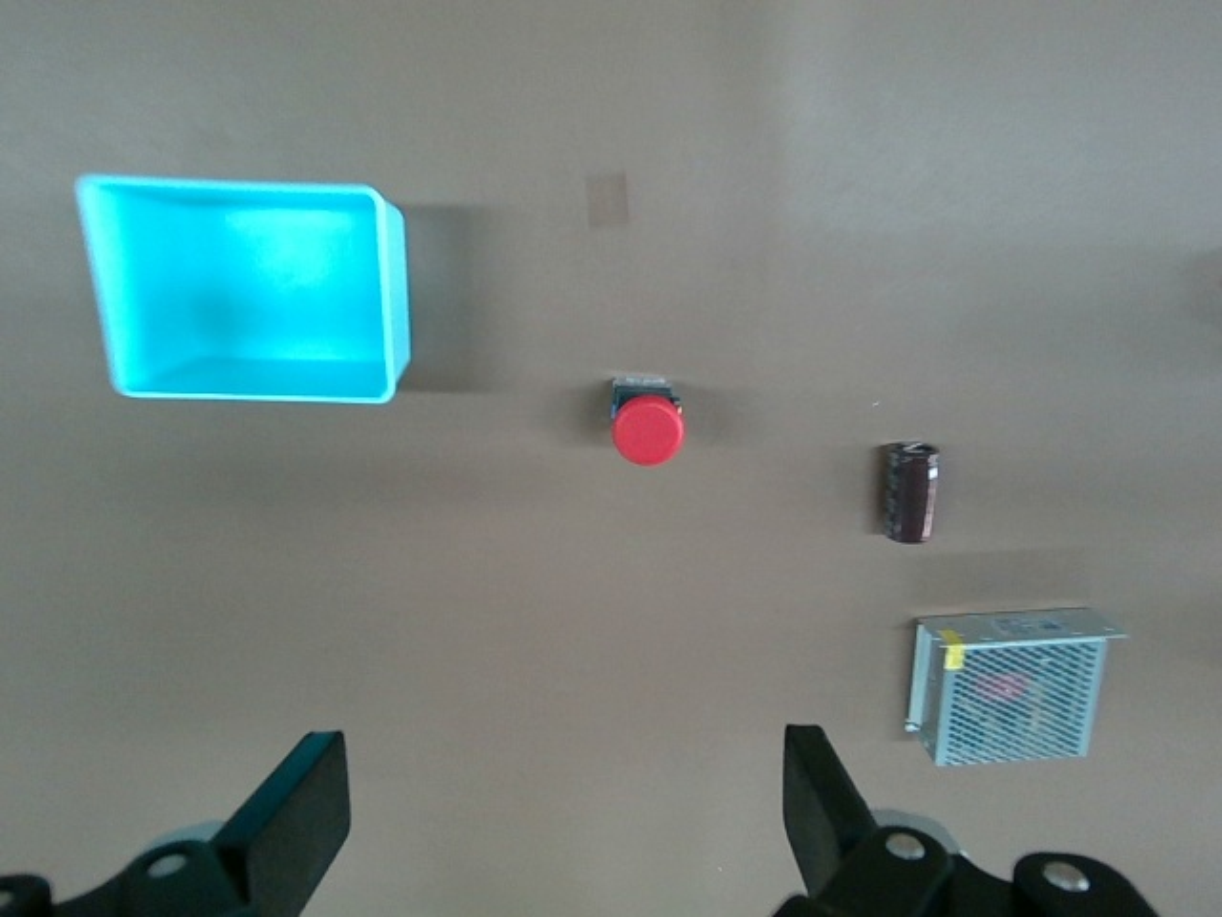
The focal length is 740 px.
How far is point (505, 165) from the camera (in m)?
0.435
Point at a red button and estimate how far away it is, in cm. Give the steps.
Location: (646, 428)
Endpoints: (613, 430), (684, 430)
Size in the image = 684 − 613 = 71 px
Real size ≈ 3.9 cm
Depth = focal length × real size / size in the image = 740 × 3.9 / 71 = 40.6 cm
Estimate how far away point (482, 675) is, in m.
0.542
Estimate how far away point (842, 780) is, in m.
0.125
